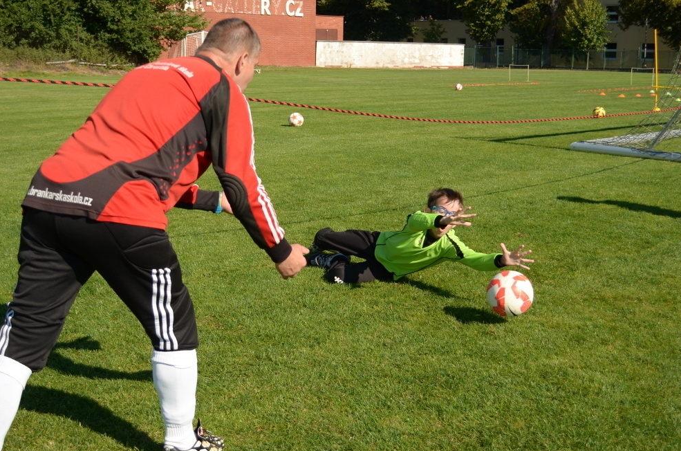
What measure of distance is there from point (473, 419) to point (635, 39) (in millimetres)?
64742

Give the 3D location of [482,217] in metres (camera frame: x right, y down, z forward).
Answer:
(1.66, -0.09, 8.28)

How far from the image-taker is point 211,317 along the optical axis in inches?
212

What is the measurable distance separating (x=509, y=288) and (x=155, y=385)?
2.89 meters

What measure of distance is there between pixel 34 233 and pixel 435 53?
197ft

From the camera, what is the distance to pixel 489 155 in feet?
41.3

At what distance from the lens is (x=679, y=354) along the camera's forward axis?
185 inches

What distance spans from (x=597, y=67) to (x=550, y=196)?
56.6m

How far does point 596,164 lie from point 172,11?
3599 cm

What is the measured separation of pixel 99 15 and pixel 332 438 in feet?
132

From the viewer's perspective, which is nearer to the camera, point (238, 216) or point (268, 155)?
point (238, 216)

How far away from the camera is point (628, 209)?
28.5 ft

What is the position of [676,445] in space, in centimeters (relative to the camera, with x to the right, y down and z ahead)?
(172, 113, 363)

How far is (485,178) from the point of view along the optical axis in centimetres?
1058

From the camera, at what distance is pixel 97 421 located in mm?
3937

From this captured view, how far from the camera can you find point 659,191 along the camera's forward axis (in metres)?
9.85

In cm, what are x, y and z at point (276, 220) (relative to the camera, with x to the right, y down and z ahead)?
(-30, -2, 335)

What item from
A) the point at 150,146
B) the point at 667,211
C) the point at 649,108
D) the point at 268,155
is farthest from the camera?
the point at 649,108

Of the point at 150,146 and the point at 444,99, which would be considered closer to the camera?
the point at 150,146

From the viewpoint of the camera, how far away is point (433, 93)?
92.3 ft

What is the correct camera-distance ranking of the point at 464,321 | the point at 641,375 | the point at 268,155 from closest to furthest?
the point at 641,375
the point at 464,321
the point at 268,155

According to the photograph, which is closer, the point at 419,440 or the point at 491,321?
the point at 419,440

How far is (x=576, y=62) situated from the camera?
205 feet
